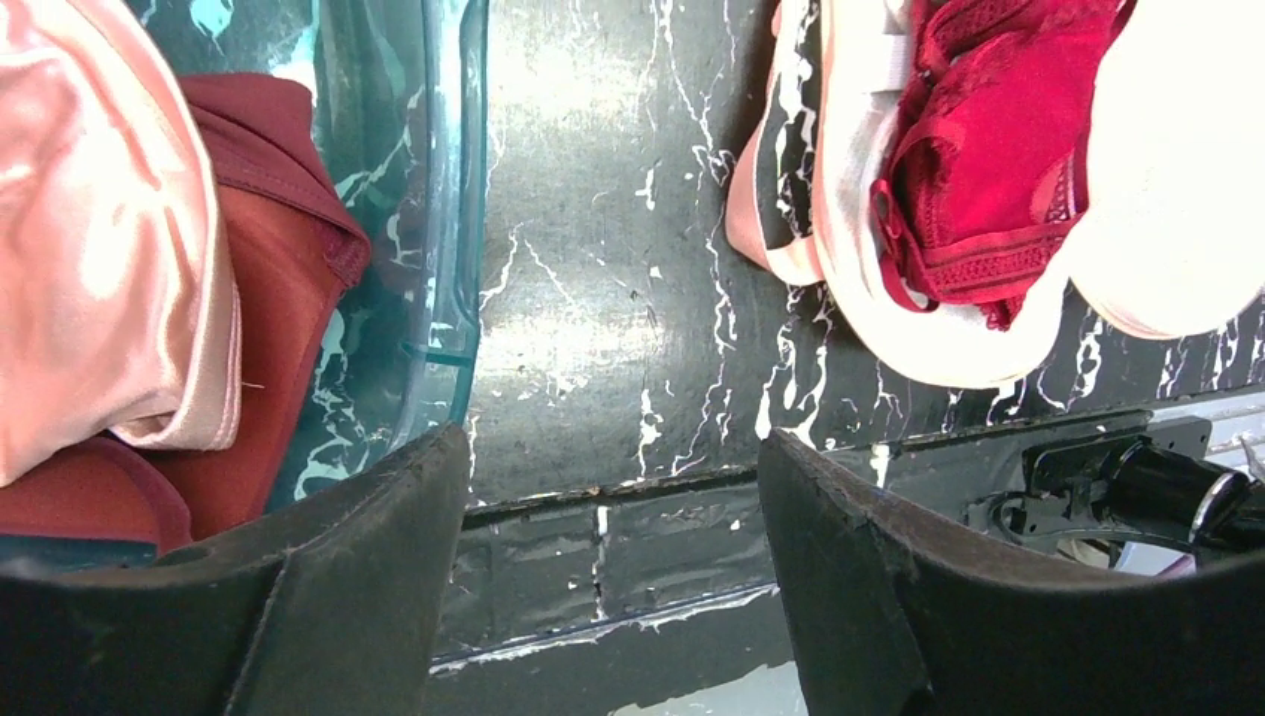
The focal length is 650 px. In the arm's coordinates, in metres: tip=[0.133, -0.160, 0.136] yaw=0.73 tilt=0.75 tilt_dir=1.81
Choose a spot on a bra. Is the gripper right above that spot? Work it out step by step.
Bra: at (992, 164)
Where the gripper would land: (489, 344)
Gap right in the image ≈ 0.225 m
Gap up in the image ≈ 0.074 m
Image right, in the arm's axes = (cos(yaw), sin(yaw)) = (cos(0.73), sin(0.73)) = (0.745, 0.667)
Image up, in the arm's axes = (-sin(yaw), cos(yaw)) = (-0.667, 0.745)
Move = gap right * image right + gap up * image up = 0.225 * (0.745, 0.667) + 0.074 * (-0.667, 0.745) = (0.118, 0.205) m
Target = tip + move = (0.133, -0.160) + (0.118, 0.205) = (0.251, 0.045) m
Distance to move = sqrt(0.118^2 + 0.205^2) = 0.237 m
Lined up (within 0.02 m)? 0.237 >= 0.02, so no
